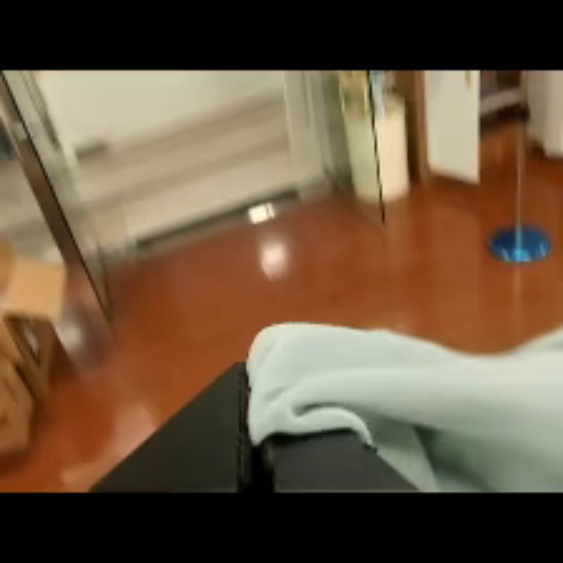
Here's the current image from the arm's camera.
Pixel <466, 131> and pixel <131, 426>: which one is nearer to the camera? pixel <131, 426>
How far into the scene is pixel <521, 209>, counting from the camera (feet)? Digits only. 6.3
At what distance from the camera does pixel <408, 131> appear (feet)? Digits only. 6.8
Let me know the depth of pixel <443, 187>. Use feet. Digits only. 7.0
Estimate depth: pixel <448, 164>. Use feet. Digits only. 6.8
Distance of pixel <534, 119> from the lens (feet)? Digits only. 6.7
